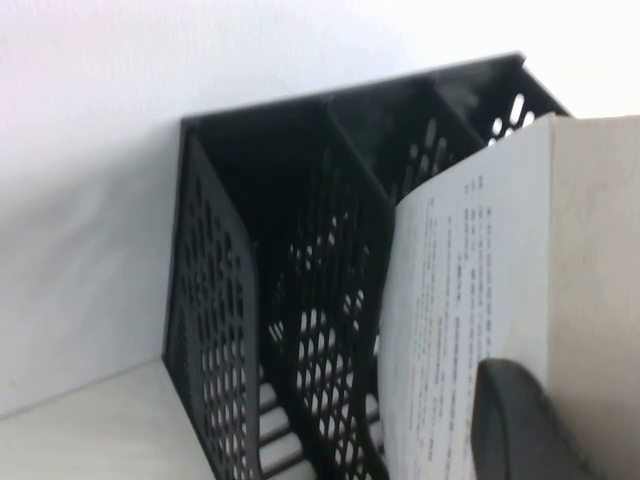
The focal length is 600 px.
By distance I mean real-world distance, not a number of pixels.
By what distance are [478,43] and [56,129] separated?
260 millimetres

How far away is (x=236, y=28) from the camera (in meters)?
0.281

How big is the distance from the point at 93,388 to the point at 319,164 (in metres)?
0.291

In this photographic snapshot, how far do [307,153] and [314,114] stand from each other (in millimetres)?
31

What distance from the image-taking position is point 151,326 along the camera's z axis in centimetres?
47.7

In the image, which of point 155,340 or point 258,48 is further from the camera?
point 155,340

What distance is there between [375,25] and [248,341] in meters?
0.183

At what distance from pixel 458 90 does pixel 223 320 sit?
22.0cm

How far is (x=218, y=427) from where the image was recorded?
0.433m

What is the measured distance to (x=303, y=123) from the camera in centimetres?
35.0

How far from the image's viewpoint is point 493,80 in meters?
0.426

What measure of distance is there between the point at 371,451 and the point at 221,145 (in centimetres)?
23.8

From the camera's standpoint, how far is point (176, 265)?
0.406 m

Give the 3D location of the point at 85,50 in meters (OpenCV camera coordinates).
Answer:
(-0.096, -0.083, 0.254)

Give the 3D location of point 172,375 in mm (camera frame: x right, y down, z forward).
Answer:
(-122, 108, 515)

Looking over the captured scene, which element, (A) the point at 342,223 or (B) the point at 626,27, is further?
(B) the point at 626,27

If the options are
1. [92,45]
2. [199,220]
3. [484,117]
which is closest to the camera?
[92,45]

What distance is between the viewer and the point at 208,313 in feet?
1.257

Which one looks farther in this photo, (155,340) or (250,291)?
(155,340)

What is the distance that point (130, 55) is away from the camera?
26.6 centimetres

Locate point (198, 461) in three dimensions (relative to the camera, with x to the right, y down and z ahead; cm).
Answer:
(-9.6, 17.5, 49.7)

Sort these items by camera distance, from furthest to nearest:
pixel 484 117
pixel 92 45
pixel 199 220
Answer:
pixel 484 117 → pixel 199 220 → pixel 92 45

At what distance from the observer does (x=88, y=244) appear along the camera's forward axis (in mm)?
357
